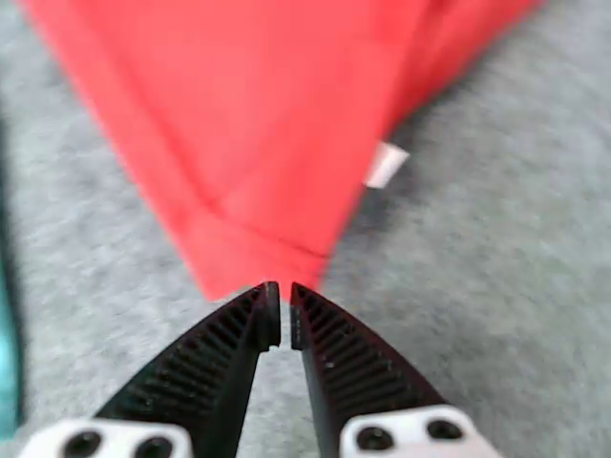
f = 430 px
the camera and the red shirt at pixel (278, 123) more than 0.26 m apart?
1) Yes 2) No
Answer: 2
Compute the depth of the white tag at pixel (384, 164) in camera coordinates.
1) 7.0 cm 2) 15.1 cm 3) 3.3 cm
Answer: 2
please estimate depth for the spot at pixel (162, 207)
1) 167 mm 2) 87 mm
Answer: 1
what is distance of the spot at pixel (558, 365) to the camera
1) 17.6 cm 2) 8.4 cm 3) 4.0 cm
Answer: 1
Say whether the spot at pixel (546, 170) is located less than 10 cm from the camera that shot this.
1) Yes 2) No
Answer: 2
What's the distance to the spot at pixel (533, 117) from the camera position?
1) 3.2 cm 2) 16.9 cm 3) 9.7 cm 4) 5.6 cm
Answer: 2
